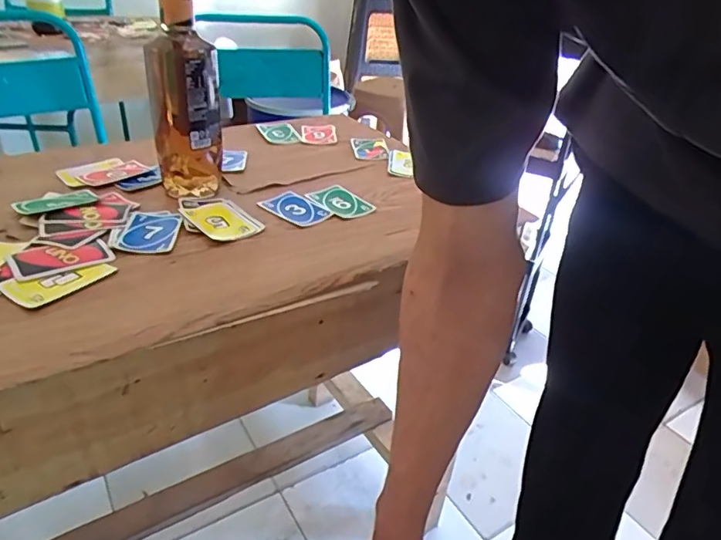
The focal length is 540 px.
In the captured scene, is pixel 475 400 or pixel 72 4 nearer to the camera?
pixel 475 400

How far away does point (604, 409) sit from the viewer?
62.0cm

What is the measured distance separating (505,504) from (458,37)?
104.1cm

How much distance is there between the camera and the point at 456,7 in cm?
25.7

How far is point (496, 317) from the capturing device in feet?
1.232

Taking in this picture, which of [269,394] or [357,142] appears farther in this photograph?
[357,142]

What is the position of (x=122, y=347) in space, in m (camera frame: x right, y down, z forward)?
(-0.190, 0.062, 0.429)

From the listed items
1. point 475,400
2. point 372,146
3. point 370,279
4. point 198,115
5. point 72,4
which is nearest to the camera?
point 475,400

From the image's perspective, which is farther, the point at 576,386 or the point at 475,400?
the point at 576,386

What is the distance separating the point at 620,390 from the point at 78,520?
820mm

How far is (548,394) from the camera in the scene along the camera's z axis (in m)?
0.660

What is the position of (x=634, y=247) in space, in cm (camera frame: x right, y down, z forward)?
(29.7, -2.5, 58.0)

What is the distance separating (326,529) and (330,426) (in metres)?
0.207

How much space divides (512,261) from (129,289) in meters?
0.342

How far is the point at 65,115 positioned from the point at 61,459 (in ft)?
4.659

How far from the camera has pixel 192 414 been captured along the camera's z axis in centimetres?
51.8

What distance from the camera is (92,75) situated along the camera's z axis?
4.235 feet

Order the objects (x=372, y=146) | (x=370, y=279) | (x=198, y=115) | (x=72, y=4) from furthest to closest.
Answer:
(x=72, y=4) > (x=372, y=146) > (x=198, y=115) > (x=370, y=279)

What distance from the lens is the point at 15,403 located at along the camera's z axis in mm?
405

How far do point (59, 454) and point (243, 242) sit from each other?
0.849 feet

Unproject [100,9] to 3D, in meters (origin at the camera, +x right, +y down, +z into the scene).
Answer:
(-0.890, -0.893, 1.838)

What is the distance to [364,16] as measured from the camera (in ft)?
8.238

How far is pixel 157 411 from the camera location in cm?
49.0
